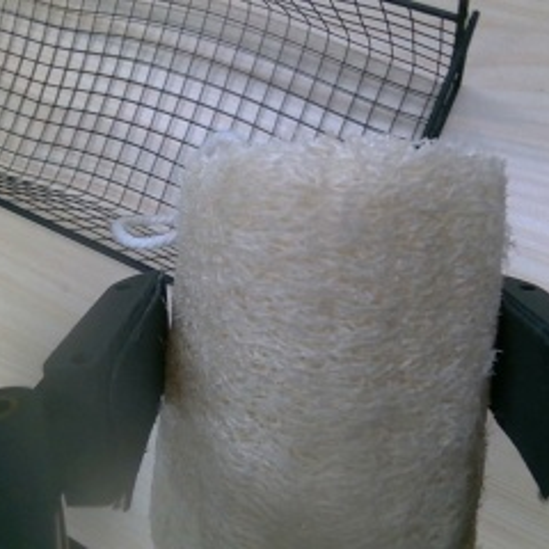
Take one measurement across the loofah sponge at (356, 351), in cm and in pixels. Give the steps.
Real size: about 5.2 cm
Endpoints: (171, 333), (490, 365)
Size in the image = sqrt((490 - 171)^2 + (365 - 333)^2) = 321 px
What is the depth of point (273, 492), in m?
0.074
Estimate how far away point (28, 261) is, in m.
0.334
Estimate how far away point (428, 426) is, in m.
0.074
